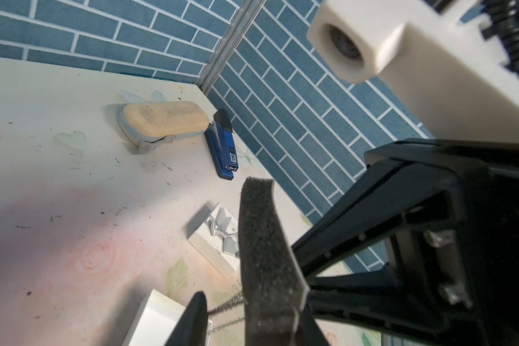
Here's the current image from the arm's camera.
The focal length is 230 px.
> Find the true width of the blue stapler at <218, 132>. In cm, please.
~5.5cm.
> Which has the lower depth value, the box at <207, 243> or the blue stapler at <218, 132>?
The box.
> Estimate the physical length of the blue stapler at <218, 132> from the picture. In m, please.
~0.147m.
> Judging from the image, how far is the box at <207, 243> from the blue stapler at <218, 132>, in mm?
~240mm.
